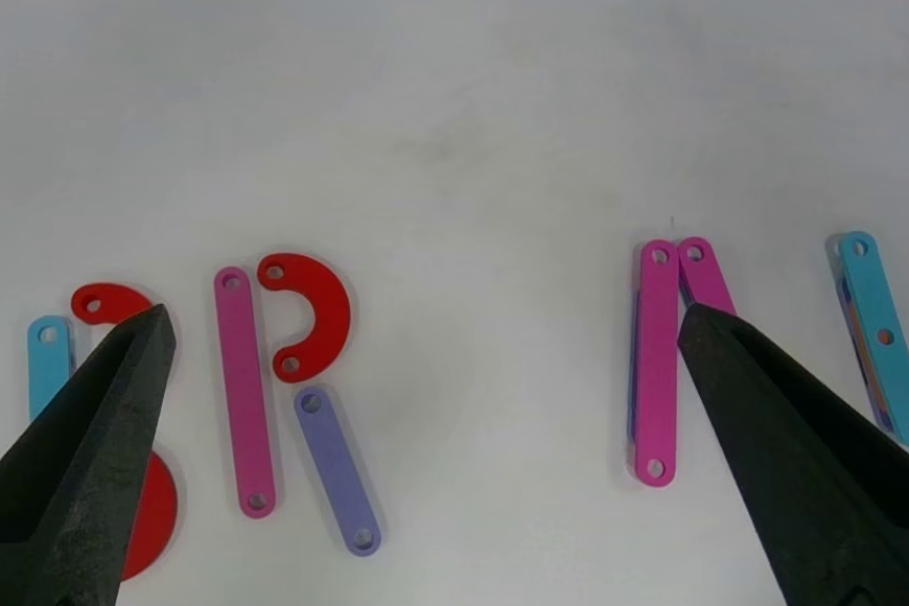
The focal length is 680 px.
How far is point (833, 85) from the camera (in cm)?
40.1
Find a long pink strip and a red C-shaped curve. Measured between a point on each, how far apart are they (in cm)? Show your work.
Long pink strip: at (659, 276), depth ≈ 35.8 cm
Red C-shaped curve: at (297, 273), depth ≈ 35.8 cm
Gap in the image plane ≈ 19.3 cm
Depth gap = 35.8 - 35.8 = 0.0 cm
Straight-line distance = √(gap in the image plane² + depth gap²) = √(19.3² + 0.0²) = 19.3 cm
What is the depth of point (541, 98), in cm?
39.2
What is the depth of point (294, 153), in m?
0.379
